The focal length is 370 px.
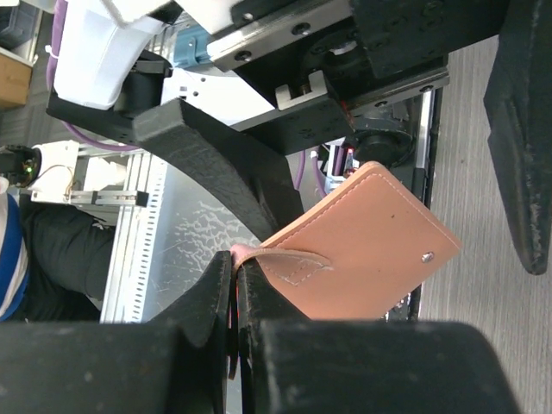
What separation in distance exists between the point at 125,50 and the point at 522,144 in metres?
0.245

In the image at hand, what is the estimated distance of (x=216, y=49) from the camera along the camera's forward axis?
0.395 feet

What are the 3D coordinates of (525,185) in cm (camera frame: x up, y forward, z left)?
(0.7, 13.3, -8.4)

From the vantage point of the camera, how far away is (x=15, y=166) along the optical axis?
31.30 inches

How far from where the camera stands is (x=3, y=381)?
0.029 meters

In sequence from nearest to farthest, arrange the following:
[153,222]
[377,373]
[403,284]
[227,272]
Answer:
[377,373] < [227,272] < [403,284] < [153,222]

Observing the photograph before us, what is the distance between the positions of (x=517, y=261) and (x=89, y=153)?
0.833 m

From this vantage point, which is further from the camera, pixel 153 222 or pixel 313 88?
pixel 153 222

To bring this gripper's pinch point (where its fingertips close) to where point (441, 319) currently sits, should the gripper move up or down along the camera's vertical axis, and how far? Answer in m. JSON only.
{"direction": "down", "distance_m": 0.107}

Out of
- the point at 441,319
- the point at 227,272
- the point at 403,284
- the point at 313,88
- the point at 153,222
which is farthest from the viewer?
the point at 153,222

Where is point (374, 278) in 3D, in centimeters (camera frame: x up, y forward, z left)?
(-3.3, 17.7, -4.5)

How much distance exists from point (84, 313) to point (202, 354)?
1.103m

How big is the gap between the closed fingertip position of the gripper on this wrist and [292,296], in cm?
3.3

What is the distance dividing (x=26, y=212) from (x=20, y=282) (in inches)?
7.04

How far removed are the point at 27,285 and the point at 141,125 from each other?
100.2 centimetres

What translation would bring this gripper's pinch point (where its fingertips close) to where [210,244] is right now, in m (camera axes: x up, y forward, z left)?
(-0.044, 0.478, 0.096)

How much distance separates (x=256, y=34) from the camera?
0.381 ft

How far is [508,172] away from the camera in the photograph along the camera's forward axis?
147mm

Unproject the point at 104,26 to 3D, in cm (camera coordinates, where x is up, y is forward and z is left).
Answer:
(11.6, 22.9, 11.0)

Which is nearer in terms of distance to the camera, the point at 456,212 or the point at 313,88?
the point at 313,88

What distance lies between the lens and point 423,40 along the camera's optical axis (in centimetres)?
12.2

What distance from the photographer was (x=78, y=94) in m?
0.312

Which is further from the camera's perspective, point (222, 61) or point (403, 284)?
point (403, 284)

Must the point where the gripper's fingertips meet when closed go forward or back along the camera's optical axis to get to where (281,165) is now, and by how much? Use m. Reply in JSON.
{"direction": "forward", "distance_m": 0.041}

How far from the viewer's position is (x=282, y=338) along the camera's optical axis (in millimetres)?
34

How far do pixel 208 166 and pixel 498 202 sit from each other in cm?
40.0

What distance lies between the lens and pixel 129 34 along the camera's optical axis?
238 mm
